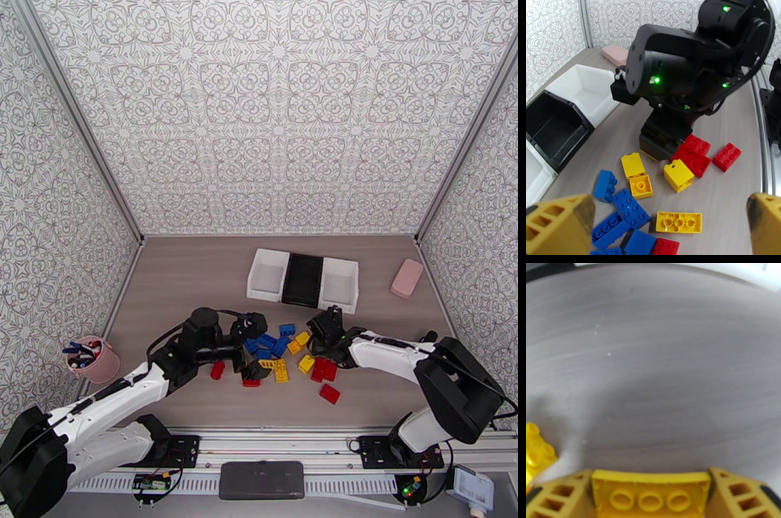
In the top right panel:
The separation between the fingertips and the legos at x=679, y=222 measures 16.5 cm.
